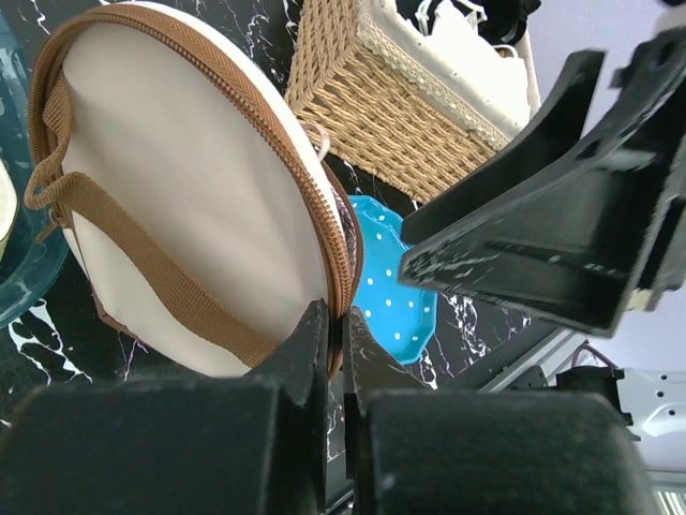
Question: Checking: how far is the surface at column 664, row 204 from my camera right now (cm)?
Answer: Somewhere near 13.0 cm.

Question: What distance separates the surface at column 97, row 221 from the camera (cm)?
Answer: The depth is 16.0 cm.

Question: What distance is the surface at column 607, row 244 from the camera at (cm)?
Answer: Roughly 14.8 cm from the viewpoint.

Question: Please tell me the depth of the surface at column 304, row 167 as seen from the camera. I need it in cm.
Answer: About 10.9 cm.

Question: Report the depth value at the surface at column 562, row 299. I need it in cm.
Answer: Depth: 15.8 cm.

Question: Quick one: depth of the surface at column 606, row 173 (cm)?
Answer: The camera is 13.9 cm from the surface at column 606, row 173.

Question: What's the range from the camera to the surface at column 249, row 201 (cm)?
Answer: Somewhere near 13.1 cm.

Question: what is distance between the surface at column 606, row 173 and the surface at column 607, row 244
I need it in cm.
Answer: roughly 2.6 cm

